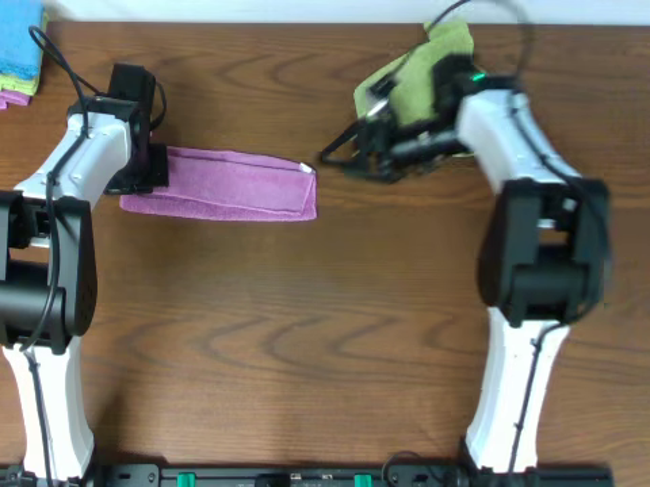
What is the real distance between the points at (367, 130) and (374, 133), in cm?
2.4
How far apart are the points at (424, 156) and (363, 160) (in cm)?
8.6
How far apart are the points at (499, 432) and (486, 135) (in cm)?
31.6
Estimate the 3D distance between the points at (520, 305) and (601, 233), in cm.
9.5
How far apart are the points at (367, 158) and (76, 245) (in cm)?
41.4
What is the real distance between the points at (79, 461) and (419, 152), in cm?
55.9
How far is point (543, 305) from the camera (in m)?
0.582
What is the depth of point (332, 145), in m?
0.833
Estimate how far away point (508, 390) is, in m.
0.628
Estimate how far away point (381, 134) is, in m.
0.812
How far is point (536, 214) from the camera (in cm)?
55.1
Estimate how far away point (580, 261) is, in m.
0.563
